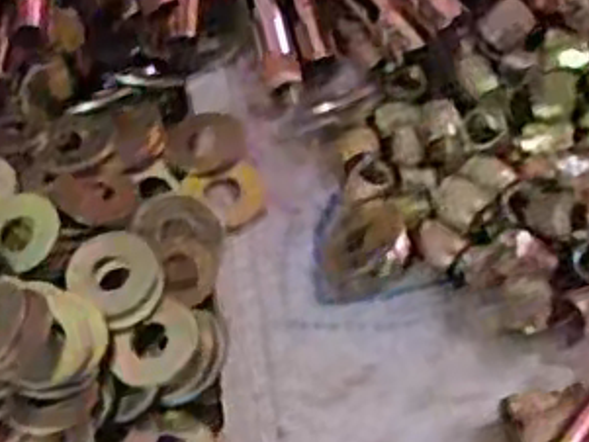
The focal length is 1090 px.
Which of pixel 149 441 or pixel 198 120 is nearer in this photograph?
pixel 149 441

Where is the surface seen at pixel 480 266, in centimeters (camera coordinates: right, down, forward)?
(4.7, 1.2, 29.0)

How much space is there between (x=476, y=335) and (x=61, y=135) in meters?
0.131

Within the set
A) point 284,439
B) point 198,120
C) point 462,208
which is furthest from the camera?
point 198,120

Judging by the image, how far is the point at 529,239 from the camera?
28.6 cm

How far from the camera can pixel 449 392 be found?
276 millimetres

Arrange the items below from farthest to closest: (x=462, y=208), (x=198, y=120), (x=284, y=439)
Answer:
1. (x=198, y=120)
2. (x=462, y=208)
3. (x=284, y=439)

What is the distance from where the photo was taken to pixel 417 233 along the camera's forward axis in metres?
0.302

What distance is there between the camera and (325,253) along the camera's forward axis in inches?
11.85

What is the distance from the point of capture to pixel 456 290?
0.964 feet

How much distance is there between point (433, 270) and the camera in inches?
11.69

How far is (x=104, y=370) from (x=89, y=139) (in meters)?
0.076

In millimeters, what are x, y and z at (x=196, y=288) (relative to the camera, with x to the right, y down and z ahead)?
(-26, 18, 290)

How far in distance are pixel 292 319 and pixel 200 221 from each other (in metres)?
0.037

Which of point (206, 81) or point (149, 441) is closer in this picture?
point (149, 441)

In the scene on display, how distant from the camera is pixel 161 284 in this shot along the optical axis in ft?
0.938

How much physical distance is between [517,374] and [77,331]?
0.111 m

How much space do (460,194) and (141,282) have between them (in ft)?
0.287

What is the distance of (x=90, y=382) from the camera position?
0.274 m

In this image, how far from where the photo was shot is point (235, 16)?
0.348 metres

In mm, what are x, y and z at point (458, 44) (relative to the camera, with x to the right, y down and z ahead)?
(47, -52, 331)

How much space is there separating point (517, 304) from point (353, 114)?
0.076 m

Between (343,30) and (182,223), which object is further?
(343,30)
